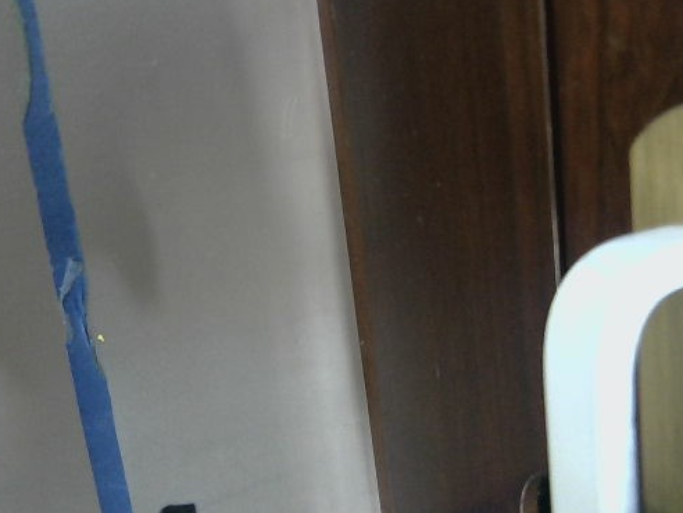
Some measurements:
Give the depth of point [224, 124] relative to the camera. Give it in centimeters. Just the number.
24

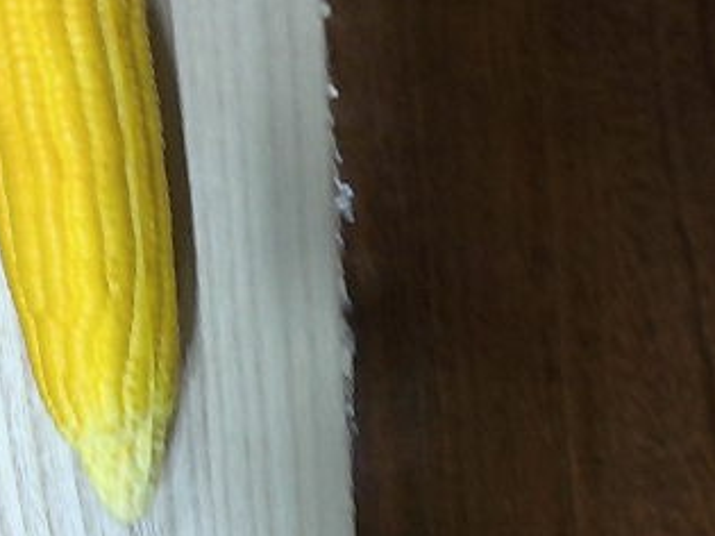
Give the depth of point [241, 278] relative to the camera. Give it in centimeters. Just the number.
35

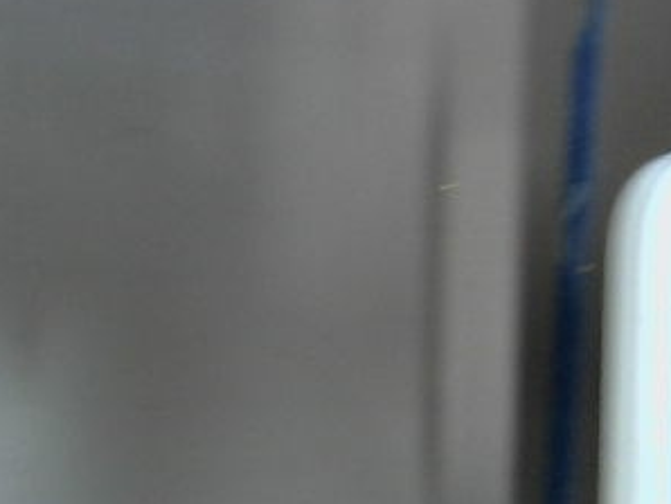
Give the depth of point [410, 491] relative to the camera. Give it in centimeters. Just the number.
36

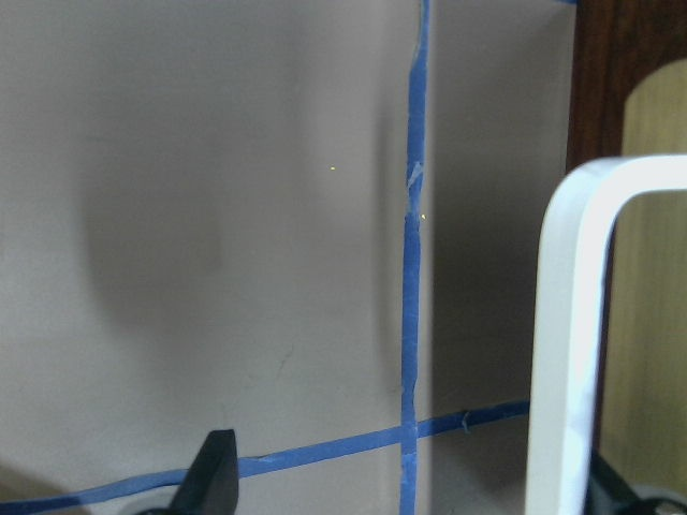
Give the depth of point [261, 376] relative to the camera. Give it in centimeters. Just the number.
27

